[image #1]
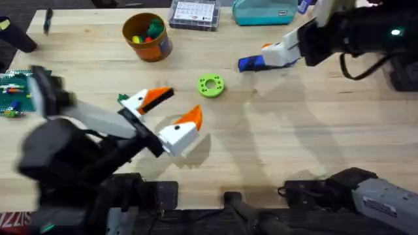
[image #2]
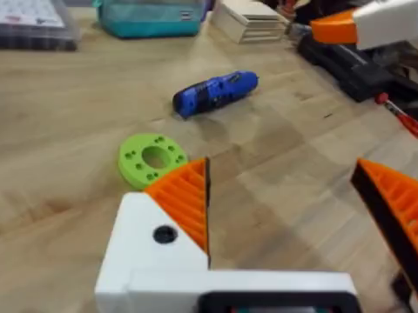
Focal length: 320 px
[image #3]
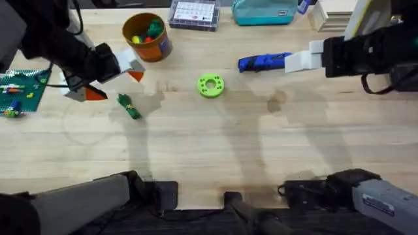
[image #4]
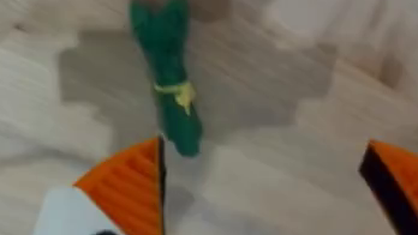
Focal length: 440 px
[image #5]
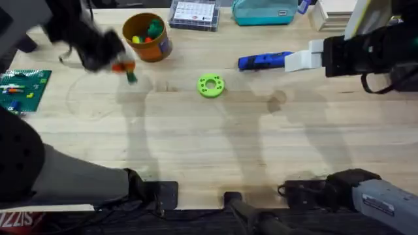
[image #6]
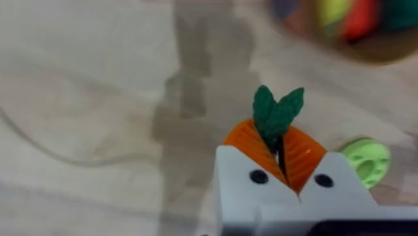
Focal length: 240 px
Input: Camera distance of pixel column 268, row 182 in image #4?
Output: 34.9 centimetres
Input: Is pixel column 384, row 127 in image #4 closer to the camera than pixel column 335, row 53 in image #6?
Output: No
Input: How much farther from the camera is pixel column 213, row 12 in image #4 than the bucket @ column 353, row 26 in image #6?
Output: 8.0 centimetres
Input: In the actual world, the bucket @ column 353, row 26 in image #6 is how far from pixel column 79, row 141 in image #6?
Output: 29.5 centimetres
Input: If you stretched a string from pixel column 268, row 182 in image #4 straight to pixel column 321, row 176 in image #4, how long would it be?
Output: 4.3 centimetres
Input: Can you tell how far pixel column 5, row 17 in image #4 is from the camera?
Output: 25.5 centimetres
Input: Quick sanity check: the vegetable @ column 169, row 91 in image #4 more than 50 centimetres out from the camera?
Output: No
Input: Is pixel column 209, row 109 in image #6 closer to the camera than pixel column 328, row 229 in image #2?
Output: Yes
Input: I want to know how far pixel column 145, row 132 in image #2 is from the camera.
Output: 45.1 centimetres
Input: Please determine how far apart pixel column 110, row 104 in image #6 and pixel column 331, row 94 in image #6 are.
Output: 27.9 centimetres
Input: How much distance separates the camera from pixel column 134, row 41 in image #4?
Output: 27.9 centimetres
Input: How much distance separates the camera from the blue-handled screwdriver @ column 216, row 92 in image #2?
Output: 52.3 centimetres
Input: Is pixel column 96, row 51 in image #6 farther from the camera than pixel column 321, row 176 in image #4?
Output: No
